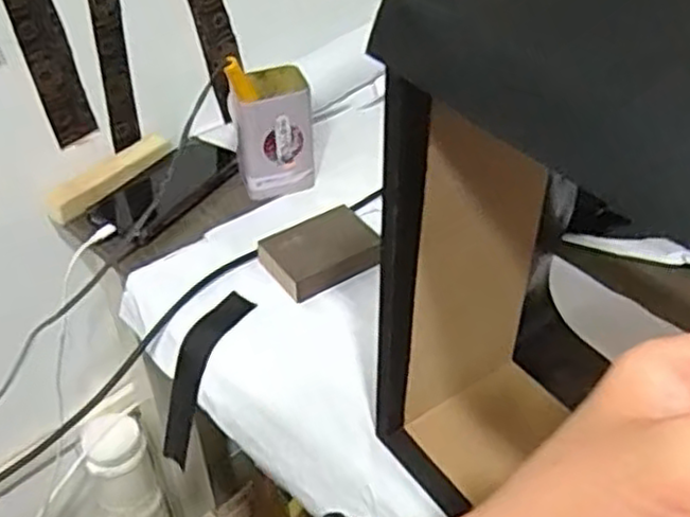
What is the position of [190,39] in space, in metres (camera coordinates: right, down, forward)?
(-0.167, -0.236, 0.805)

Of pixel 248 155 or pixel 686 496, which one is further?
pixel 248 155

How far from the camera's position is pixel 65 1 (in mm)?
691

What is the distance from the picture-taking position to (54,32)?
69.8 centimetres

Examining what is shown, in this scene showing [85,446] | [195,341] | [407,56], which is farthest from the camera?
[85,446]

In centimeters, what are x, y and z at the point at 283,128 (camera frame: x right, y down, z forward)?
(-6.0, -12.6, 73.1)

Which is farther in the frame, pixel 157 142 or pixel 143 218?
pixel 157 142

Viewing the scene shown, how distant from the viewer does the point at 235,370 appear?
2.069 feet

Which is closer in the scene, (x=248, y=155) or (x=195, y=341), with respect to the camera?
(x=195, y=341)

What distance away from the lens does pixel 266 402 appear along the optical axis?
0.61 m

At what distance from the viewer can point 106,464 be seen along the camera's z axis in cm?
91.9

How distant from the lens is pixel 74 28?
708 millimetres

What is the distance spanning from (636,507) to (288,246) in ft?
1.70

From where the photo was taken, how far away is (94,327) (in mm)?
908

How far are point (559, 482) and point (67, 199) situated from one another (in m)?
0.65

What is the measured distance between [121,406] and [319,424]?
1.506 feet

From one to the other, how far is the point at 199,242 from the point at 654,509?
592 millimetres

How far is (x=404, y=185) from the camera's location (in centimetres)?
41.3

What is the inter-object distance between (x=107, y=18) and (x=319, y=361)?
40.3 cm

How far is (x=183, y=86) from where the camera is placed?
0.82 m

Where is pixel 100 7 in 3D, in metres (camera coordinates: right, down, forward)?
(-0.238, -0.244, 0.723)

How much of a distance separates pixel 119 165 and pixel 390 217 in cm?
44.0

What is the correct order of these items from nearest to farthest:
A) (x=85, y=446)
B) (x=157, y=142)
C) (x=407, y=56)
(x=407, y=56) < (x=157, y=142) < (x=85, y=446)
